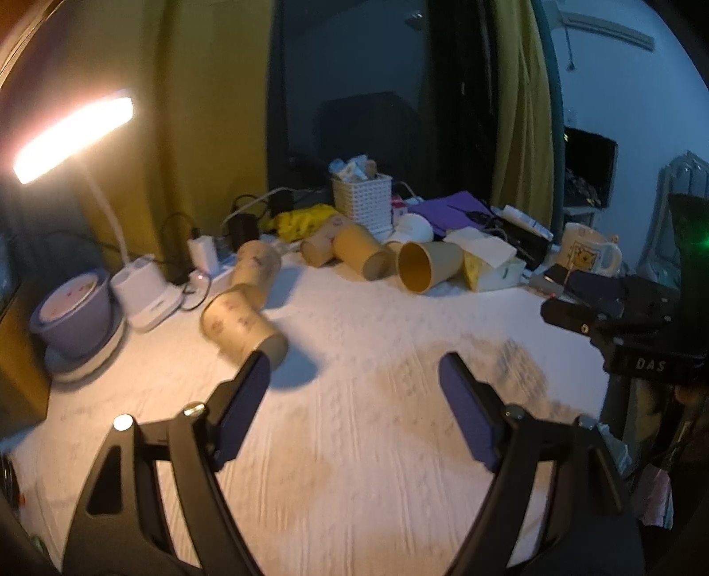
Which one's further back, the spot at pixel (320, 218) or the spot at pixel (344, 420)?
spot at pixel (320, 218)

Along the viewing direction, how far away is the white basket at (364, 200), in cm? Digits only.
51.3

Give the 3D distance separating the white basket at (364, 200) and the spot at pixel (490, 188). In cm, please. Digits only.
75.3

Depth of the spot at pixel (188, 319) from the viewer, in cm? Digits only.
34.3

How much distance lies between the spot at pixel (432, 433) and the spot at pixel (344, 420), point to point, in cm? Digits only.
7.9

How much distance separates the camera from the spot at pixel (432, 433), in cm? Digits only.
20.3

